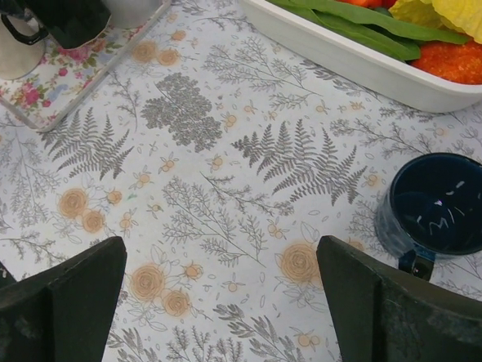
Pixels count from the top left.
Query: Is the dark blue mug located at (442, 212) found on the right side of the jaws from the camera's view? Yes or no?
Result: Yes
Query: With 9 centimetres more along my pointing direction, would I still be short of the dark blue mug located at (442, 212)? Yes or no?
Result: Yes
